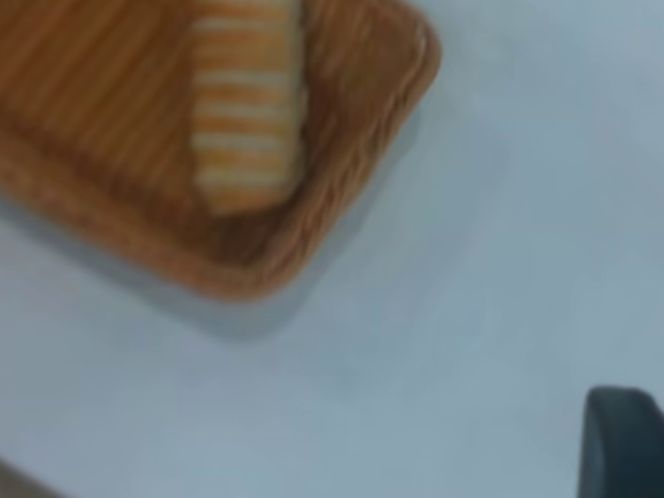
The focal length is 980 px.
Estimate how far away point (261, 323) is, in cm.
54.9
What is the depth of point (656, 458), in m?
0.10
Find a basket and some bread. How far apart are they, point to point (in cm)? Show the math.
Basket: at (61, 31), depth ≈ 58.6 cm
Bread: at (248, 84), depth ≈ 52.3 cm
Offset in the image plane ≈ 12.5 cm
Depth offset = 58.6 − 52.3 = 6.3 cm
Total distance = √(offset in the image plane² + depth offset²) = √(12.5² + 6.3²) = 14.0 cm
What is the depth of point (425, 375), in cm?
55.3
